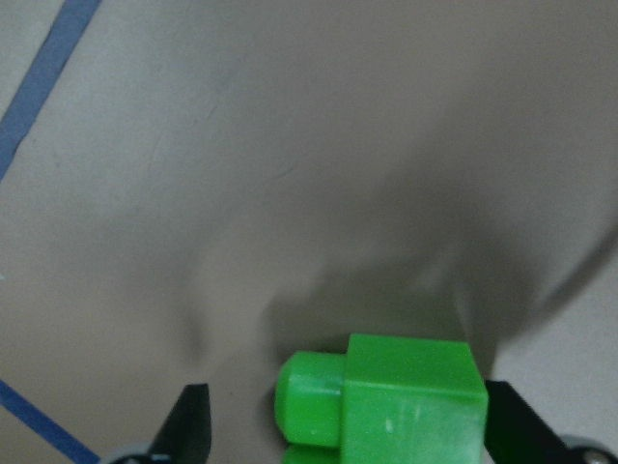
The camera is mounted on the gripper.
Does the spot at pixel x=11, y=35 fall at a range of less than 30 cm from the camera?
yep

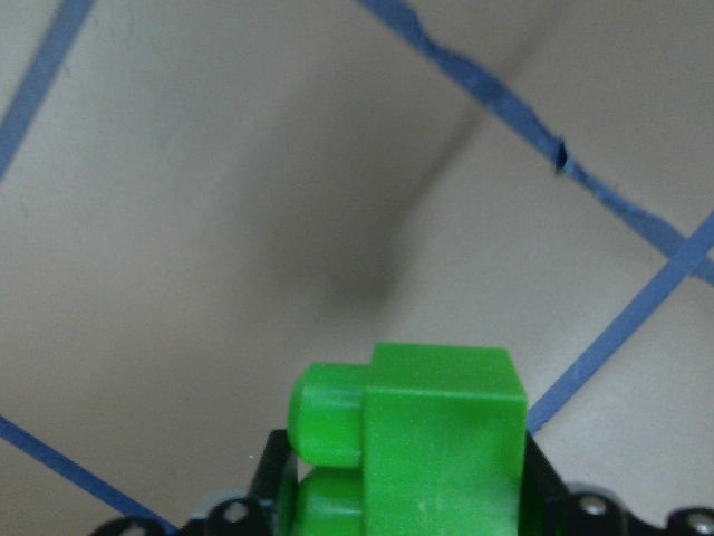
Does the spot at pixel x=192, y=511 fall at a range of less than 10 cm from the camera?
nope

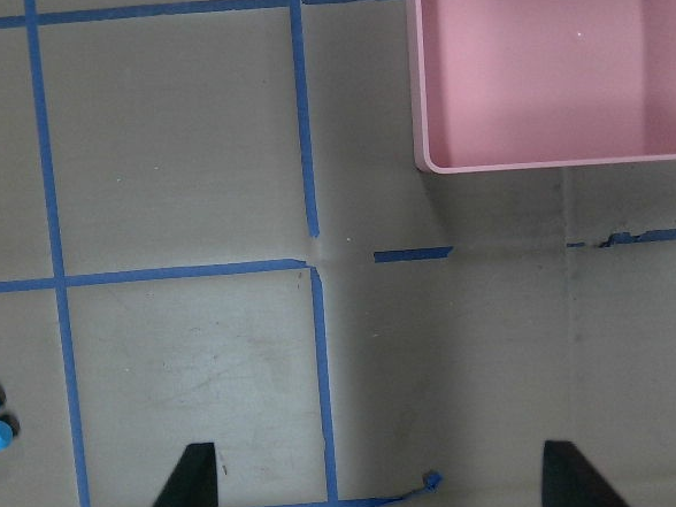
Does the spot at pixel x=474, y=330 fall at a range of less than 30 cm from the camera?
nope

